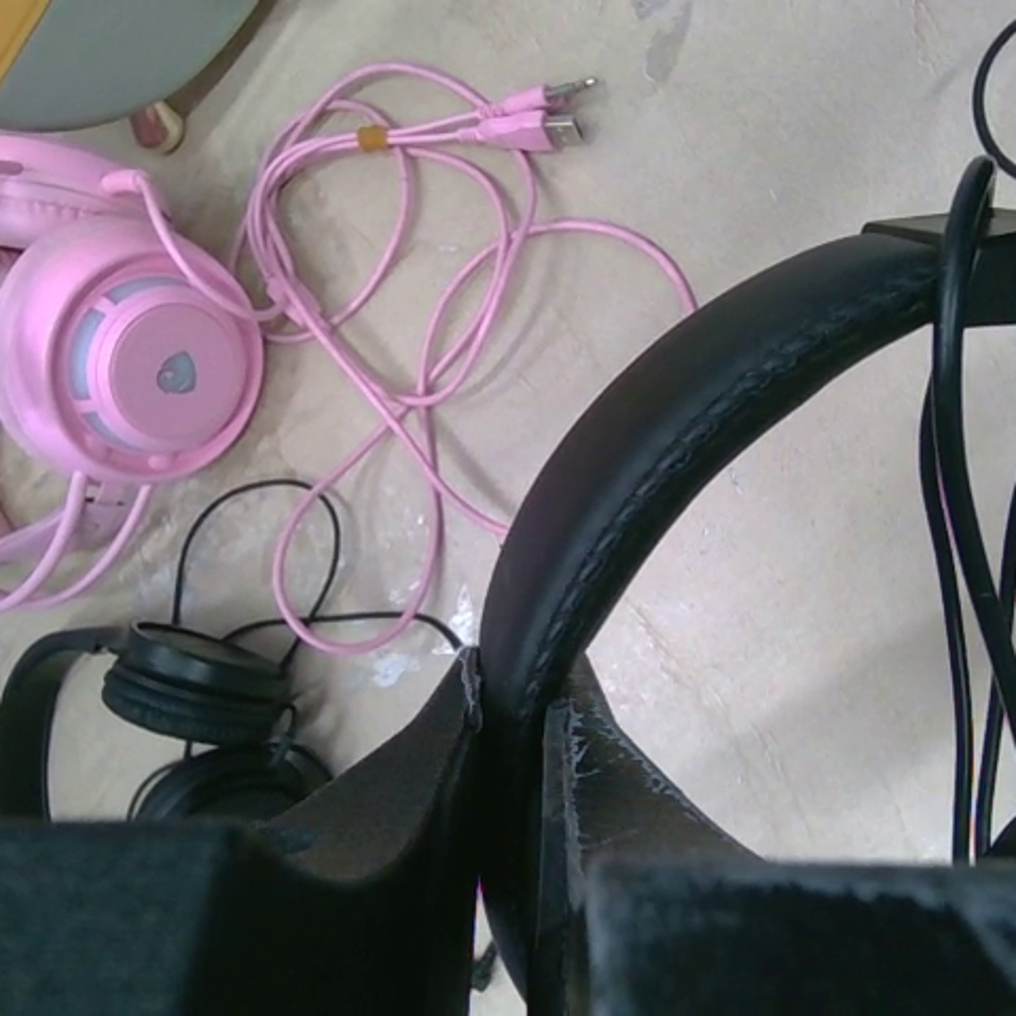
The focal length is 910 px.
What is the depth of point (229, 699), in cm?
34.8
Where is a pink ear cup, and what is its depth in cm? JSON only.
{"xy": [123, 360], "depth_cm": 33.4}
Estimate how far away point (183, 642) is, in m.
0.361
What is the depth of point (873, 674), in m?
0.325
